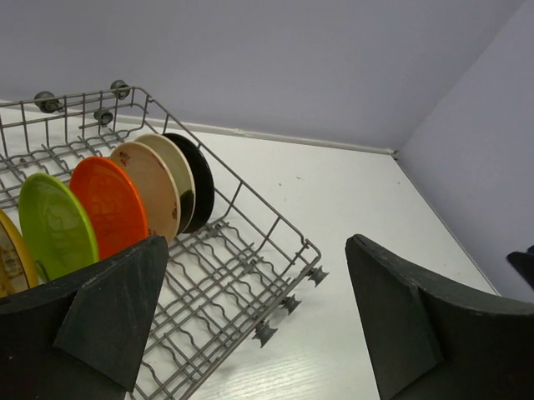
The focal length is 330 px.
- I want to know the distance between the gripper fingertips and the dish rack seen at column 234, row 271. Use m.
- 0.369 meters
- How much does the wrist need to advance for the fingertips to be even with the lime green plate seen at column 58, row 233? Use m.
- 0.124 meters
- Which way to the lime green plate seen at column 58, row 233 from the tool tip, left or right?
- left
